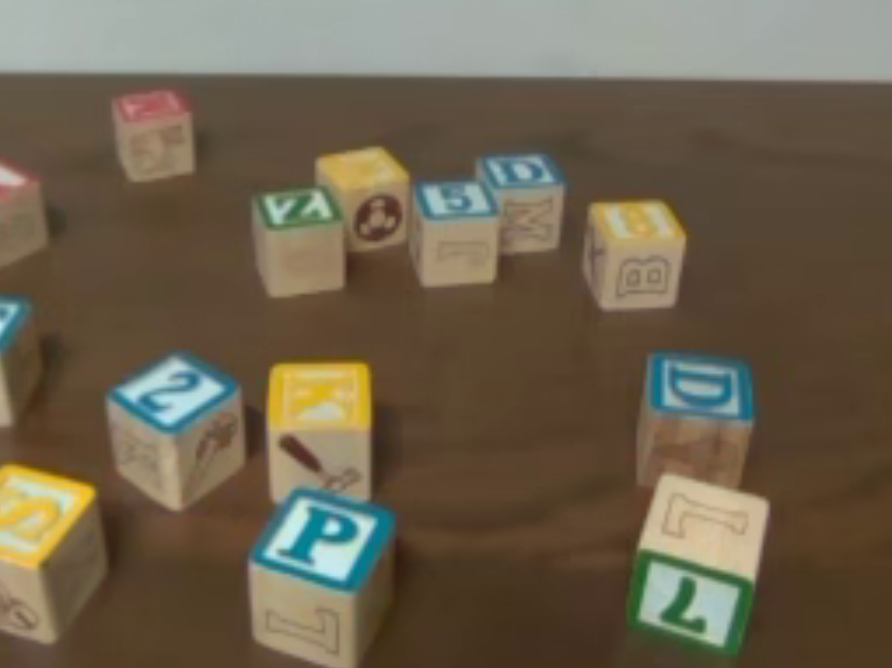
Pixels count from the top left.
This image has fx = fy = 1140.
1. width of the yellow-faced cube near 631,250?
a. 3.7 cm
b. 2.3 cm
a
